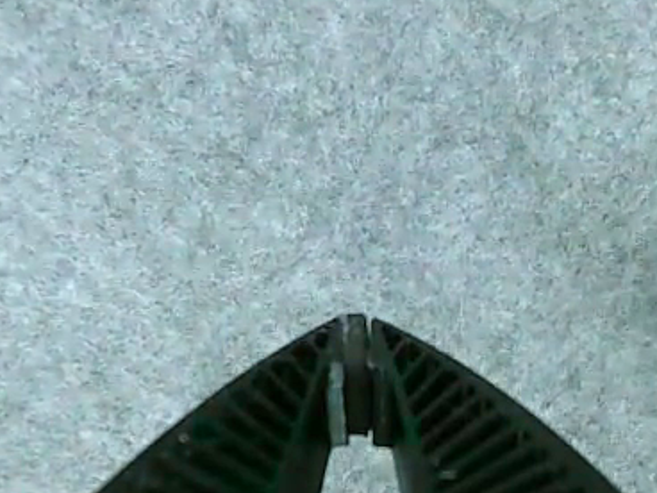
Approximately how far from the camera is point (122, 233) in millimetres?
233

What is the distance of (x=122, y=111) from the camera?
0.225 m

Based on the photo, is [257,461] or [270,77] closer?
[257,461]

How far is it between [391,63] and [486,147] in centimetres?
3.4

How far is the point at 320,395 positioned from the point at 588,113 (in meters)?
0.130

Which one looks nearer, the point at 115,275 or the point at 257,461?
the point at 257,461

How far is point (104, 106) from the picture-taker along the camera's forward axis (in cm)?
22.5

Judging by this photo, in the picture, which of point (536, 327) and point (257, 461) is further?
point (536, 327)

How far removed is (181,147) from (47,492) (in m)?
0.113

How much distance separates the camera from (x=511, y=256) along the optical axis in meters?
0.221

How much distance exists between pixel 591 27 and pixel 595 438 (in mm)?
116

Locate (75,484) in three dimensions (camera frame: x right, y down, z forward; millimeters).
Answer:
(-75, 71, 254)

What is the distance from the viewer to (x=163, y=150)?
0.742 ft

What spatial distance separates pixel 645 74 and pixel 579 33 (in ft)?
0.068

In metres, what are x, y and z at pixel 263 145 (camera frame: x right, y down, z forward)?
(-0.018, -0.028, 0.223)

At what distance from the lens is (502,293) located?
8.82 inches

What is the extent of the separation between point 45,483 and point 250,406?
0.168 meters

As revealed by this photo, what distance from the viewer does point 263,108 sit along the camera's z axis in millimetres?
220

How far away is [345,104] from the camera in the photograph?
0.714 feet

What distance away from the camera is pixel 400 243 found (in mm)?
224

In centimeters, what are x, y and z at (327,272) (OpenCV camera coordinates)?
(0.0, 0.7, 22.9)
